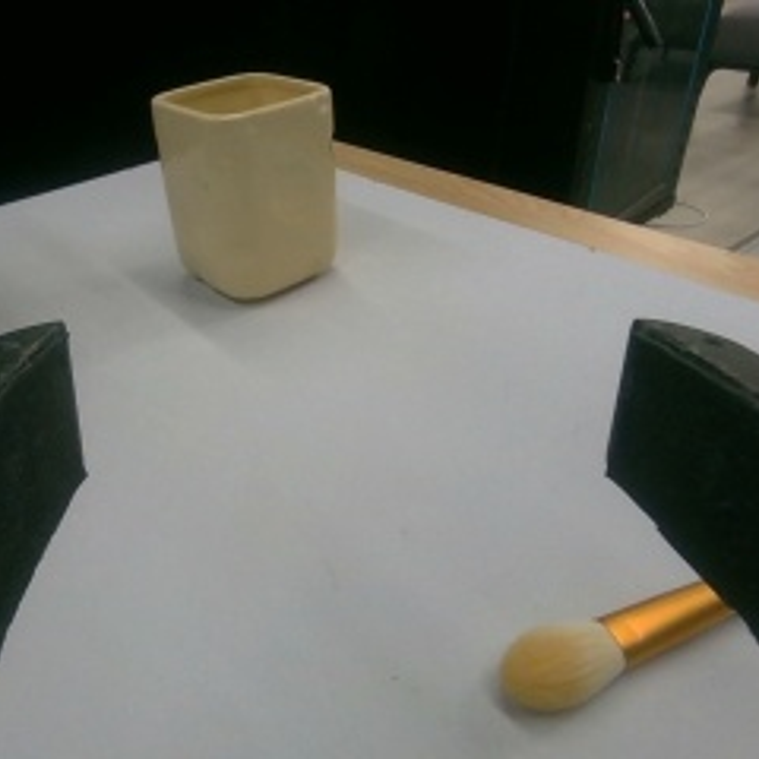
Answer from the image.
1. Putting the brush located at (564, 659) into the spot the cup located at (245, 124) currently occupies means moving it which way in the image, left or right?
left
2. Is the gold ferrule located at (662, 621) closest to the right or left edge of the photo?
right
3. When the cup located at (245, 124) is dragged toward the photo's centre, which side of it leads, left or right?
right
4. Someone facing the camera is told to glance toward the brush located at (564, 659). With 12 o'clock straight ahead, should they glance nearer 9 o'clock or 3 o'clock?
9 o'clock
